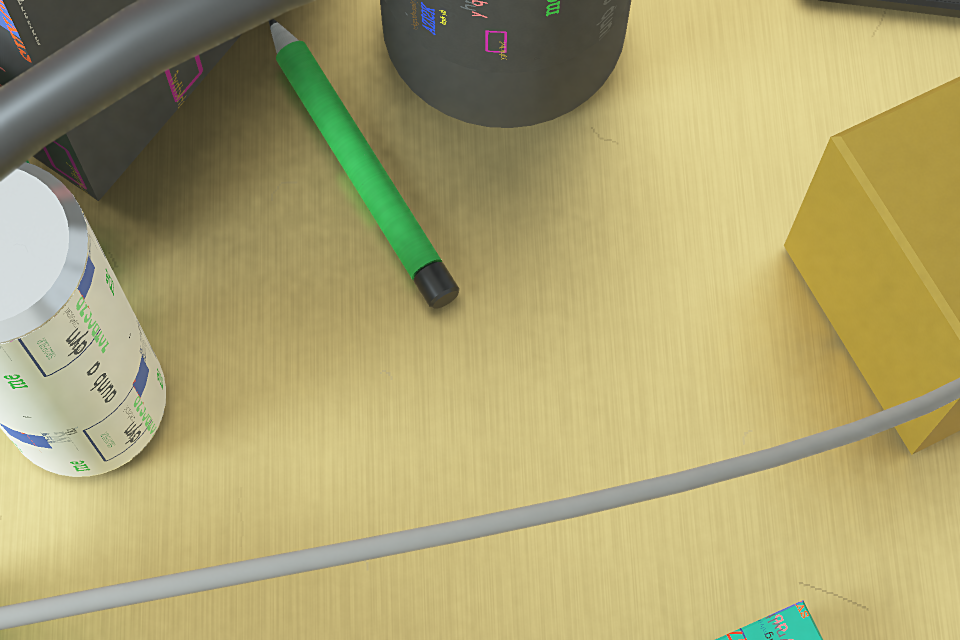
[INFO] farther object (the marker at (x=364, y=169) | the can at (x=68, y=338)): the marker
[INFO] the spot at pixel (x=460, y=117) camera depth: 0.613m
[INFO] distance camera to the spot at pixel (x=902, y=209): 0.509m
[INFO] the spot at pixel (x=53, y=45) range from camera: 0.516m
